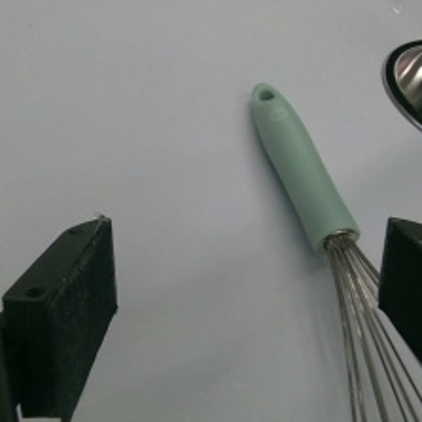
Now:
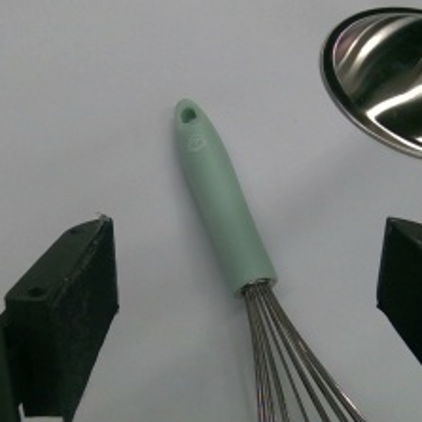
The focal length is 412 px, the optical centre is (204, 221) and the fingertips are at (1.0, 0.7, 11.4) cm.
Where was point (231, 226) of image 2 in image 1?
[310, 182]
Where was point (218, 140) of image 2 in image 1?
[296, 116]
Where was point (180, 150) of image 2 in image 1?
[258, 122]
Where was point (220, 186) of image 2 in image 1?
[300, 150]
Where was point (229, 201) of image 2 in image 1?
[308, 162]
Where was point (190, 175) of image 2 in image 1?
[268, 142]
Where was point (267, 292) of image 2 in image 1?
[351, 244]
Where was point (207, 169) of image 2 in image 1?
[287, 136]
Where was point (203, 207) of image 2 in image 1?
[281, 169]
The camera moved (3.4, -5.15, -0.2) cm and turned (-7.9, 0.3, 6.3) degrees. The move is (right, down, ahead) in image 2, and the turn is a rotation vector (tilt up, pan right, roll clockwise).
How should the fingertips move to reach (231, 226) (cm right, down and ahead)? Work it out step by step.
Match in image 1: (310, 182)
Lens distortion: small
Corrected for the turn = (310, 182) rotated by (7.9, -0.3, -6.3) degrees = (302, 112)
Shift in y = 112 - 226 = -114 px
Pixels from centre = 112 - 221 = -109 px
Depth = (focal length * move down - pixels from centre * move ahead) / shift = (412 * (-5.15) - (-109) * (-0.2)) / (-114) = (-2121.8 - 21.8) / (-114) = -2143.6 / (-114) = 18.8 cm
Right of the camera = (x - centre x) * depth / focal length = (231 - 204) * 18.8 / 412 = 1.2 cm
Down from the camera = (y - centre y) * depth / focal length = (226 - 221) * 18.8 / 412 = 0.2 cm
From the fingertips = (right, down, depth) - fingertips = (1.2, 0.2, 18.8) - (1.0, 0.7, 11.4) = (0.2, -0.5, 7.4) cm
Between the fingers? no
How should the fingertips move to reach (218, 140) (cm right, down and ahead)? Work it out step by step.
Match in image 1: (296, 116)
Lens distortion: small
Corrected for the turn = (296, 116) rotated by (7.9, -0.3, -6.3) degrees = (282, 43)
Shift in y = 43 - 140 = -97 px
Pixels from centre = 43 - 221 = -178 px
Depth = (focal length * move down - pixels from centre * move ahead) / shift = (412 * (-5.15) - (-178) * (-0.2)) / (-97) = (-2121.8 - 35.6) / (-97) = -2157.4 / (-97) = 22.2 cm
Right of the camera = (x - centre x) * depth / focal length = (218 - 204) * 22.2 / 412 = 0.8 cm
Down from the camera = (y - centre y) * depth / focal length = (140 - 221) * 22.2 / 412 = -4.4 cm
From the fingertips = (right, down, depth) - fingertips = (0.8, -4.4, 22.2) - (1.0, 0.7, 11.4) = (-0.2, -5.1, 10.8) cm
Between the fingers? no
